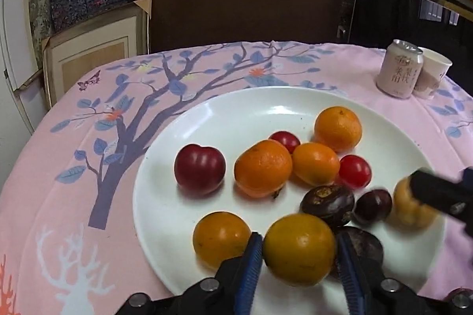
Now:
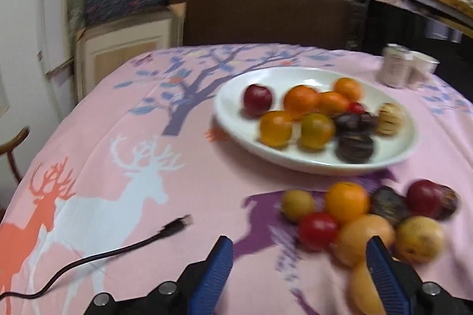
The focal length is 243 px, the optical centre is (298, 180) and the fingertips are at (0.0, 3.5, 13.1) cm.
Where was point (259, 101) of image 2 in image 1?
[201, 174]
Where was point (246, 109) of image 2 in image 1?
[182, 187]
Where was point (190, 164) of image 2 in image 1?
[120, 284]
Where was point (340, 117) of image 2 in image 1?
[330, 201]
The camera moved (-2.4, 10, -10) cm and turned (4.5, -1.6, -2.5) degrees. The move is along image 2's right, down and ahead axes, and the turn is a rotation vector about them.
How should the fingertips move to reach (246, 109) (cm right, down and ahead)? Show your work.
In image 1: (182, 187)
Lens distortion: noticeable, but triangulation still works here
With the camera's turn undone = (182, 187) rotated by (-4.5, 1.6, 2.5) degrees = (189, 201)
Disparity in y = 201 − 109 = 92 px
Pixels from centre = 201 − 180 = 21 px
Depth = (focal length × move down − pixels from centre × move ahead) ÷ disparity = (243 × 10 − 21 × (-10)) ÷ 92 = (2430 − (-210)) ÷ 92 = 2640 ÷ 92 = 28.7 cm
Right of the camera ≈ -6.4 cm
Down from the camera ≈ -8.8 cm
From the fingertips = (right, down, depth) − fingertips = (-6.4, -8.8, 28.7) − (0.0, 3.5, 13.1) = (-6.4, -12.3, 15.6) cm
Between the fingers? no
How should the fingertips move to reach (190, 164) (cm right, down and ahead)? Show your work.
In image 1: (120, 284)
Lens distortion: too large to triangulate
Depth by eye ≈ 23.1 cm
Right of the camera ≈ -11.0 cm
Down from the camera ≈ -1.6 cm
From the fingertips = (right, down, depth) − fingertips = (-11.0, -1.6, 23.1) − (0.0, 3.5, 13.1) = (-11.0, -5.1, 10.0) cm
Between the fingers? no
